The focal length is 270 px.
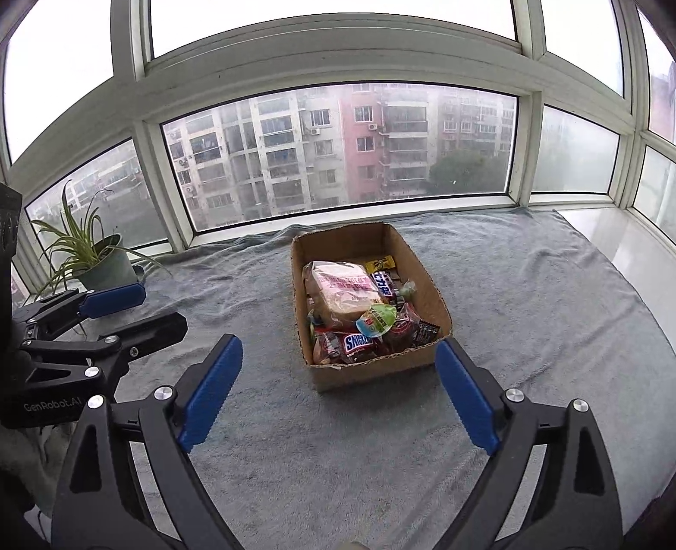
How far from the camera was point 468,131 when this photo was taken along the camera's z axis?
496 mm

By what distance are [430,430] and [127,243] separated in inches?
30.48

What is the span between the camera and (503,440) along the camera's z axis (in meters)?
0.05

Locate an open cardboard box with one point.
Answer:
[426,274]

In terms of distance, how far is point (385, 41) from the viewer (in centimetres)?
31.4

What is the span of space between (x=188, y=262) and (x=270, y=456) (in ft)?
1.45

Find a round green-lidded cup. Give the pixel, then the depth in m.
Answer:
(376, 319), 0.297 m

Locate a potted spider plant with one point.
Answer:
(93, 252)

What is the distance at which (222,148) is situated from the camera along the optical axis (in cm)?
46.4

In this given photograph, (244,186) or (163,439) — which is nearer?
(163,439)

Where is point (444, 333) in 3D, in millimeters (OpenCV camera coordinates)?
(122, 68, 285)

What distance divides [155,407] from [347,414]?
23.6cm

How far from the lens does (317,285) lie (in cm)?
34.4

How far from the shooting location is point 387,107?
45.4cm

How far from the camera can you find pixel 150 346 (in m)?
0.10

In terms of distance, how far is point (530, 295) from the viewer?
13.90 inches

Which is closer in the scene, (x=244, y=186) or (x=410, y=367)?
(x=410, y=367)

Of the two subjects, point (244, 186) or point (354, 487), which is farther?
point (244, 186)

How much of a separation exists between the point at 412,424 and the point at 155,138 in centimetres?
63.8

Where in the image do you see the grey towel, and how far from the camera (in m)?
(551, 317), 0.312 m

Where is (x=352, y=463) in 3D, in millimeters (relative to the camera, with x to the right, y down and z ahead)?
(14, 187, 216)
